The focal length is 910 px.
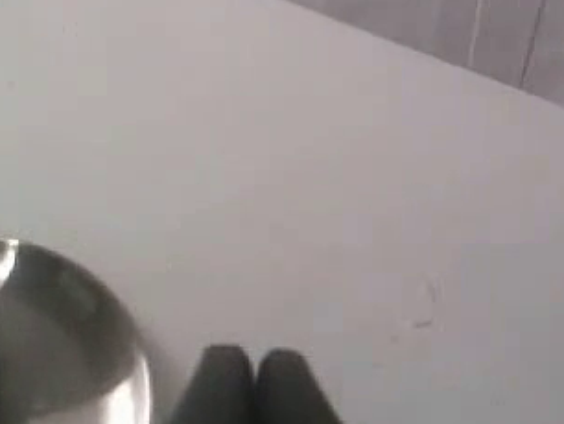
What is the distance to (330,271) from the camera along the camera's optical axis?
0.512 m

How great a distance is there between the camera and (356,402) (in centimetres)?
43.9

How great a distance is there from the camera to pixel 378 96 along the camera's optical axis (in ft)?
2.139

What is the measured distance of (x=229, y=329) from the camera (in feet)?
1.577

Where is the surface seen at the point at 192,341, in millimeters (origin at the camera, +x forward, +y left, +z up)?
(474, 47, -67)

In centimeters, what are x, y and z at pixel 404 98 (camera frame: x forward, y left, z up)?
(64.8, -8.7, 8.1)

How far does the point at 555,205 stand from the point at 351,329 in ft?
0.525

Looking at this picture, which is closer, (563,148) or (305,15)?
(563,148)

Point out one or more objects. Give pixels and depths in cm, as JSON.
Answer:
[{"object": "plate", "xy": [80, 362], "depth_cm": 45.6}]

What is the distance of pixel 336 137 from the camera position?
2.012 ft

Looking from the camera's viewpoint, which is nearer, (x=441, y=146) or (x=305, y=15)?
(x=441, y=146)

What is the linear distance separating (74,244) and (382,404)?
0.692 feet

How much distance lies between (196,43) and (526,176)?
291mm

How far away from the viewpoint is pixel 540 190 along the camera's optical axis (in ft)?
1.840

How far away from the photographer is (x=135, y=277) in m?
0.515

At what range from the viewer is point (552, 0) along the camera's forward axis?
26.92 inches

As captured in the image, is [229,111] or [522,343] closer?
[522,343]

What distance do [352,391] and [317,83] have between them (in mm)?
288
